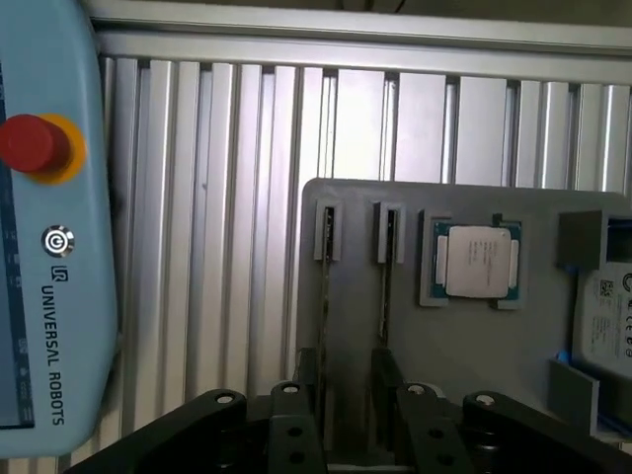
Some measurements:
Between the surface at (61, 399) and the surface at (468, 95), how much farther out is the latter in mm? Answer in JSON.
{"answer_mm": 34}

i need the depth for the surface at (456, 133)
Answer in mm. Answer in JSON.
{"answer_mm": 253}

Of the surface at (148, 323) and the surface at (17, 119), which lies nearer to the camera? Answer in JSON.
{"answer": "surface at (17, 119)"}

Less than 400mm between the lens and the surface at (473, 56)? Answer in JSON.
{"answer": true}

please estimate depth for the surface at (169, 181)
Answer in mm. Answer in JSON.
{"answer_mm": 255}

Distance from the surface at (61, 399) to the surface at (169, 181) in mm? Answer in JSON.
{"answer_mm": 143}

